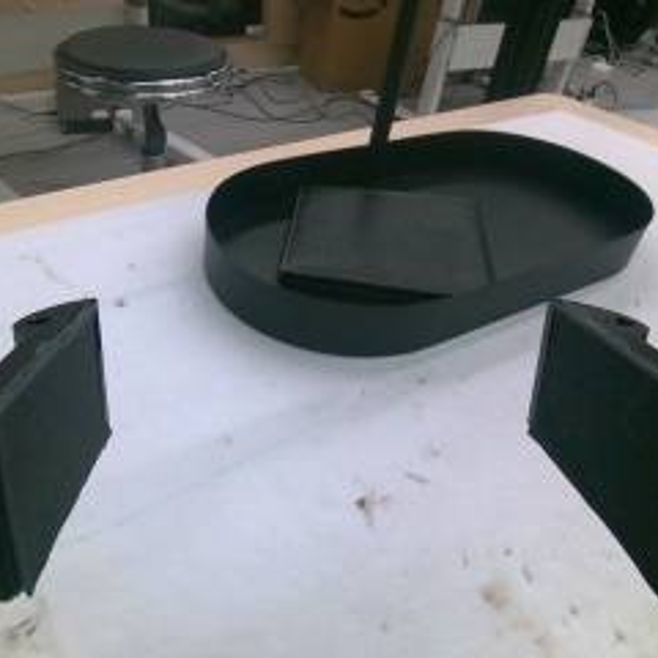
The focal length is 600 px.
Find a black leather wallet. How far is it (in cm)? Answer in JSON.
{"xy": [379, 242], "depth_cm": 34.1}
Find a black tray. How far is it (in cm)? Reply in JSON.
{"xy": [566, 212], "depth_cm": 41.7}
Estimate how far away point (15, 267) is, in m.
0.32
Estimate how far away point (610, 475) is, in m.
0.09
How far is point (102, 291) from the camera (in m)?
0.30
